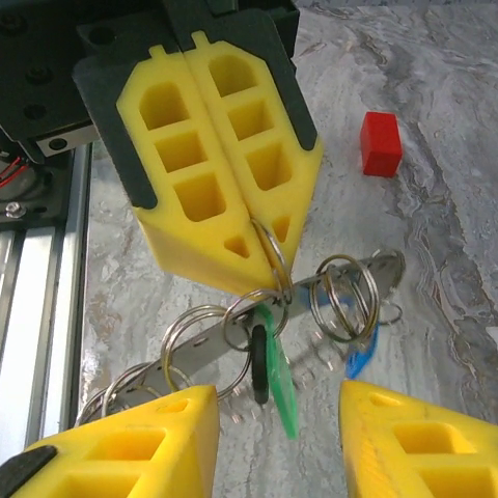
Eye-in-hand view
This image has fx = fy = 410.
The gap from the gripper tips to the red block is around 0.323 m.
